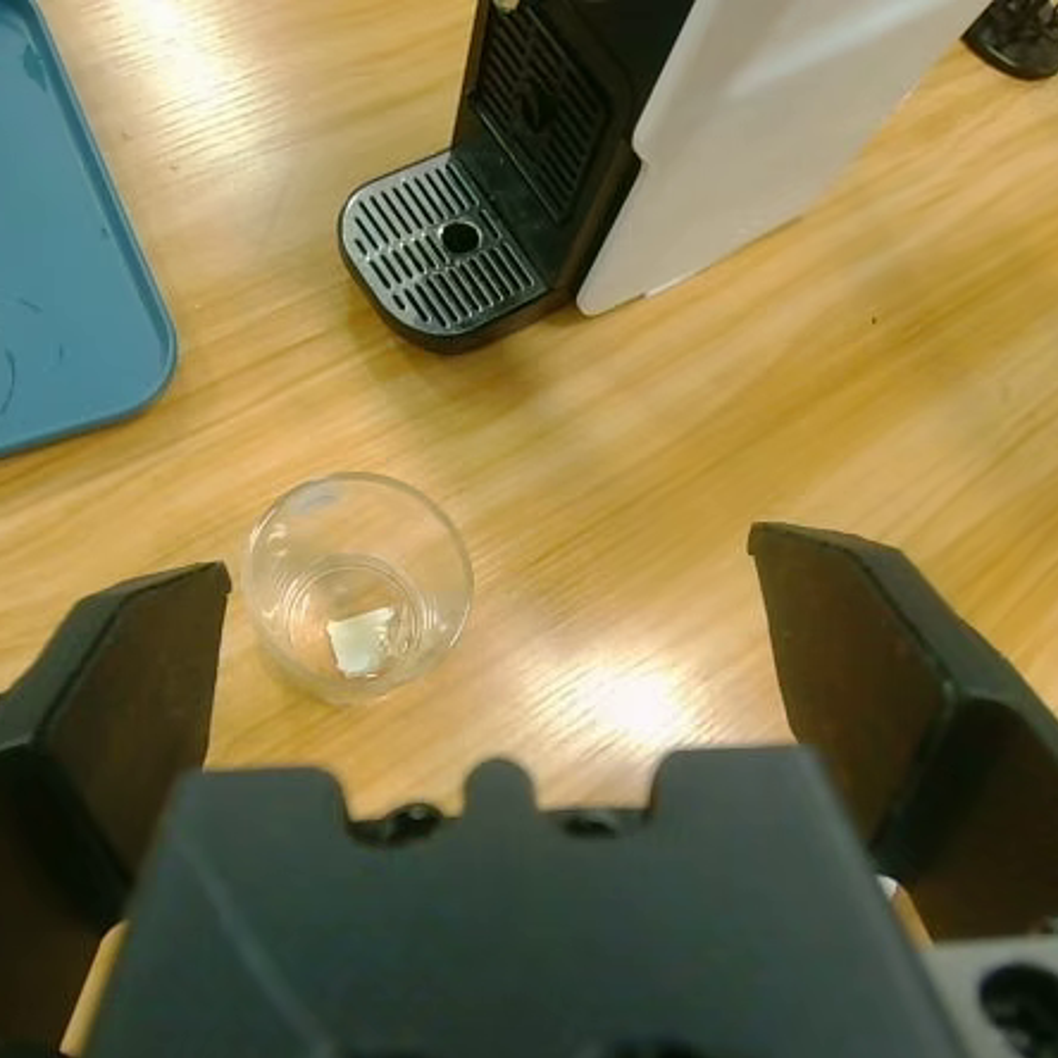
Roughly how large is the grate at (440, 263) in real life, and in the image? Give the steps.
Real size ≈ 8.1 cm
Endpoints: (381, 180), (483, 323)
Apparent size = √((483 - 381)² + (323 - 180)²) = 176 px
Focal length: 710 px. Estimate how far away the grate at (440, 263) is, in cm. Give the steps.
Depth = focal length × real size / apparent size = 710 × 8.1 / 176 = 32.7 cm
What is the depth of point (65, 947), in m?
0.082
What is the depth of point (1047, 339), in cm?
42.9
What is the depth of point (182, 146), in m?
0.332
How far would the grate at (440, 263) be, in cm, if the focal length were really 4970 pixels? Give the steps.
Depth = focal length × real size / apparent size = 4970 × 8.1 / 176 = 228.7 cm
